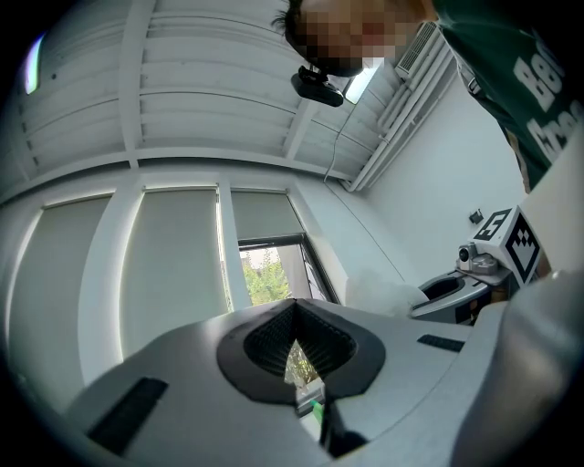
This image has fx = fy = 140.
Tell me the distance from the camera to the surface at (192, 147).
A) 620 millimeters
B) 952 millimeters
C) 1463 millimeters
B
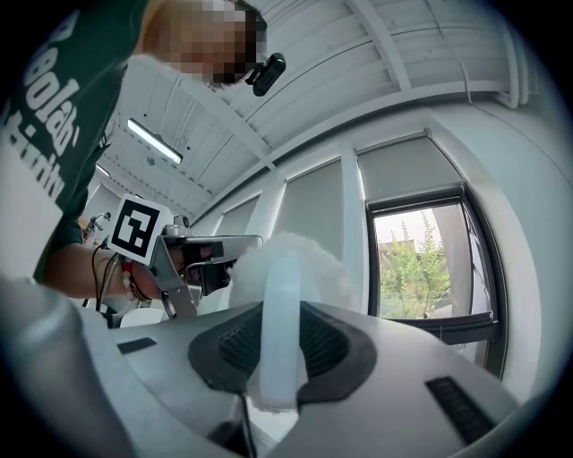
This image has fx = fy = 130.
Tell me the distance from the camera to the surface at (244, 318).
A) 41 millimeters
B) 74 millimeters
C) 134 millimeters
B
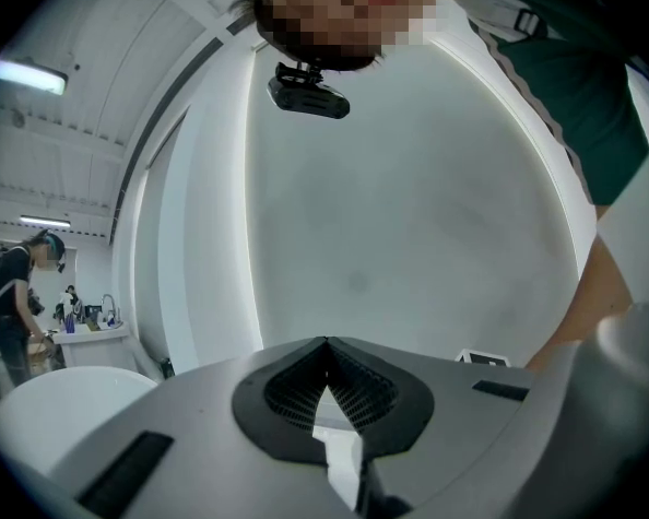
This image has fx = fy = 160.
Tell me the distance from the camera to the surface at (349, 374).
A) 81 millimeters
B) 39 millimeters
A
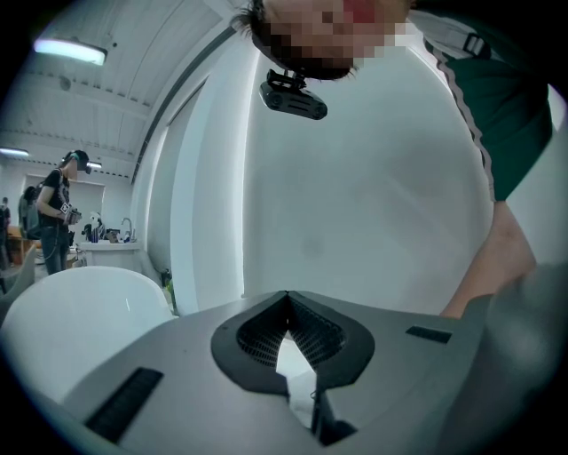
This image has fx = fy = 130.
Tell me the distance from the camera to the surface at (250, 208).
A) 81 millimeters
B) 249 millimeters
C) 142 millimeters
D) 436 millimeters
D
